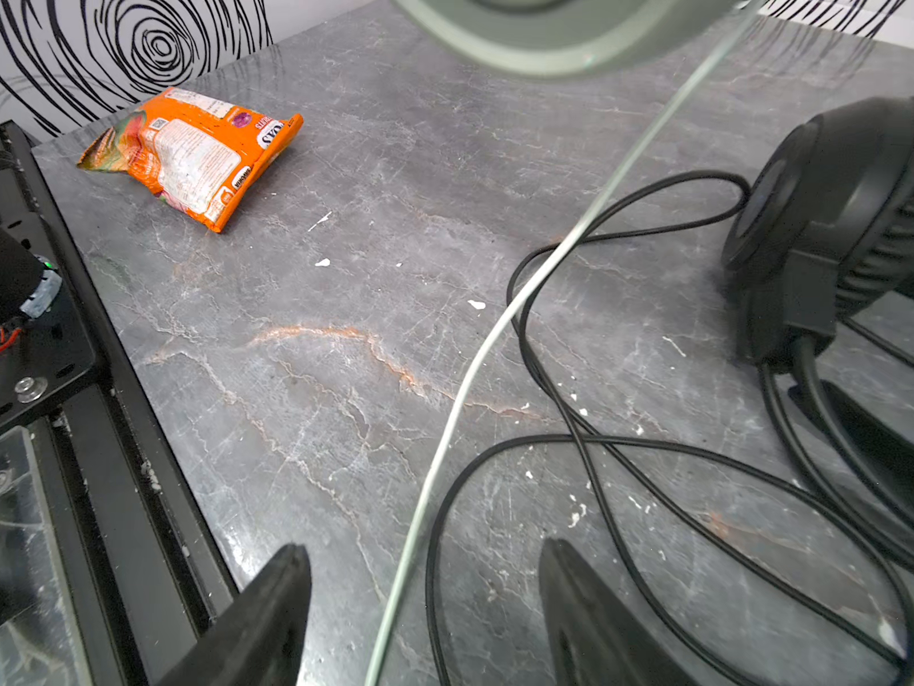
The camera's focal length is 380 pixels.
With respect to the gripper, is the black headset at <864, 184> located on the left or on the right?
right
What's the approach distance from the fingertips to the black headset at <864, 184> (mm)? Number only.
104
